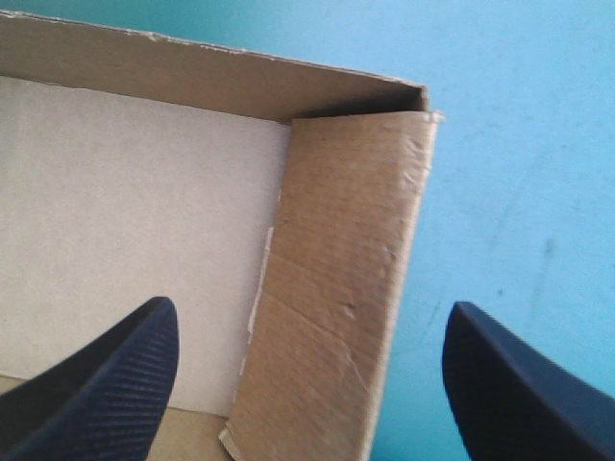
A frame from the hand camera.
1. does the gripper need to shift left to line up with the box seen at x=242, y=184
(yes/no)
yes
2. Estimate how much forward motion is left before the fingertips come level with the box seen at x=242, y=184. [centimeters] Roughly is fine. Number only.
16
